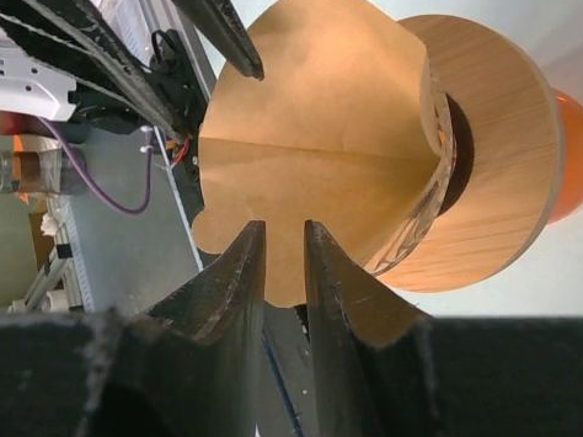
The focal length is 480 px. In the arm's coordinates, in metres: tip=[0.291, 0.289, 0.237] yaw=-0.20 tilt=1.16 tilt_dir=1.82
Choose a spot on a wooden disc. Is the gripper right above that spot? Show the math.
Wooden disc: at (502, 92)
Where the gripper would land: (539, 219)
Offset right in the image ≈ 0.038 m (measured parallel to the ground, though from here the point appears left of the landing spot)
Offset up in the image ≈ 0.051 m
Image right, in the arm's axes = (cos(yaw), sin(yaw)) = (cos(-0.20), sin(-0.20)) = (0.980, -0.199)
Image up, in the arm's axes = (-sin(yaw), cos(yaw)) = (0.199, 0.980)
Move = offset right × image right + offset up × image up = 0.038 × (0.980, -0.199) + 0.051 × (0.199, 0.980) = (0.047, 0.042) m
Goal = tip + move = (0.291, 0.289) + (0.047, 0.042) = (0.338, 0.331) m
Distance to move = √(0.047² + 0.042²) = 0.063 m
Lined up (within 0.02 m)? 0.063 ≥ 0.02, so no
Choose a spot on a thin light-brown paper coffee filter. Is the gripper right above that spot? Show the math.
Thin light-brown paper coffee filter: at (330, 142)
Where the gripper would land: (539, 219)
Offset right in the image ≈ -0.017 m
Offset up in the image ≈ 0.034 m
Image right, in the arm's axes = (cos(yaw), sin(yaw)) = (cos(-0.20), sin(-0.20)) = (0.980, -0.199)
Image up, in the arm's axes = (-sin(yaw), cos(yaw)) = (0.199, 0.980)
Move = offset right × image right + offset up × image up = -0.017 × (0.980, -0.199) + 0.034 × (0.199, 0.980) = (-0.010, 0.037) m
Goal = tip + move = (0.291, 0.289) + (-0.010, 0.037) = (0.281, 0.326) m
Distance to move = √((-0.010)² + 0.037²) = 0.038 m
Lined up (within 0.02 m)? 0.038 ≥ 0.02, so no
